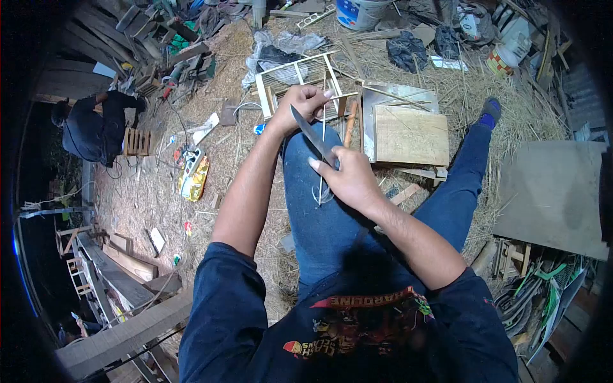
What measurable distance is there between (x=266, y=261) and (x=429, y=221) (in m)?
0.761

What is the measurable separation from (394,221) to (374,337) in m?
0.182

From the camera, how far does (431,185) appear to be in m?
0.765

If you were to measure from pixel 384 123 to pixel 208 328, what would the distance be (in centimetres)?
68.2

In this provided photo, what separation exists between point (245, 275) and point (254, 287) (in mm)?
24

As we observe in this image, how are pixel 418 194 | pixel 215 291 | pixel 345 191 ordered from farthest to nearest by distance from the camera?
pixel 418 194, pixel 345 191, pixel 215 291

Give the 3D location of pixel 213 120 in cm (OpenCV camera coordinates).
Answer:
(-57.2, -43.8, 95.9)

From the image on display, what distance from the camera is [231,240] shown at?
0.309m

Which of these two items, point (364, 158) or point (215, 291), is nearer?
point (215, 291)

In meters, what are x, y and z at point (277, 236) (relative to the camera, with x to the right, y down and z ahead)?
(-0.176, 0.189, 0.922)

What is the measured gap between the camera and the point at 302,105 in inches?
12.52

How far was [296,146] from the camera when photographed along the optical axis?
364 millimetres

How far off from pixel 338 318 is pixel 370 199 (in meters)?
0.203

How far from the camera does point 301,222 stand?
40.7 centimetres

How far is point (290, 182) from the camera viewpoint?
39.3 centimetres

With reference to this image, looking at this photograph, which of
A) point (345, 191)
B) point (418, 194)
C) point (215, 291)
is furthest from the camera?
point (418, 194)

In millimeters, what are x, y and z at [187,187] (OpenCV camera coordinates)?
(-767, -58, 1020)

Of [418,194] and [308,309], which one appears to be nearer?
[308,309]

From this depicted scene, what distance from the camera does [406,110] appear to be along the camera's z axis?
1.895ft

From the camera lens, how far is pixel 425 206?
1.798ft

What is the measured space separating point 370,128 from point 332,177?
0.414 metres

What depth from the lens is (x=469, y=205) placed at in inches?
18.87

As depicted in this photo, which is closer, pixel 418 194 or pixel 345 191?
pixel 345 191
